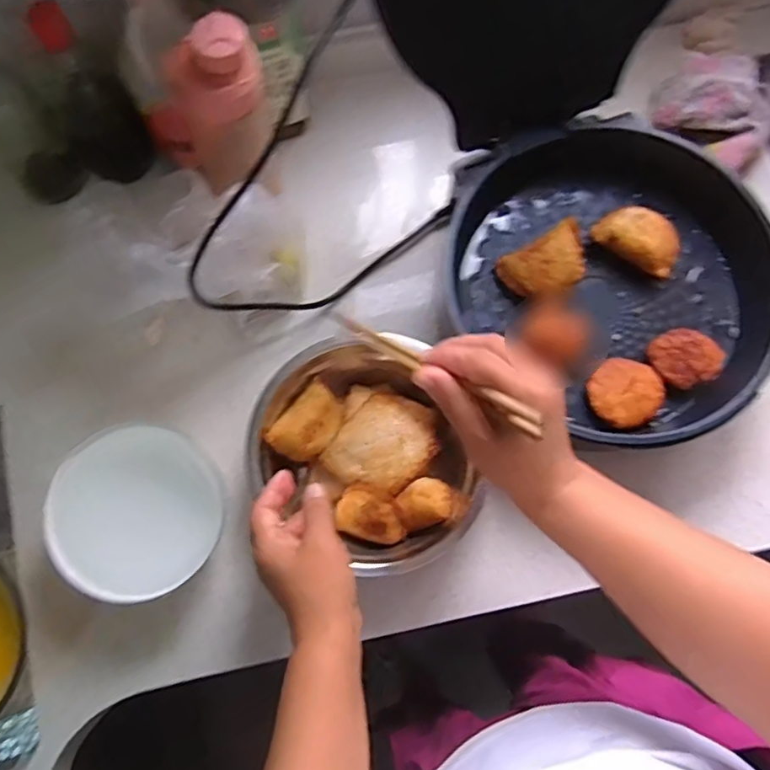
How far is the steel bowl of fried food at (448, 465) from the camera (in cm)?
55.5
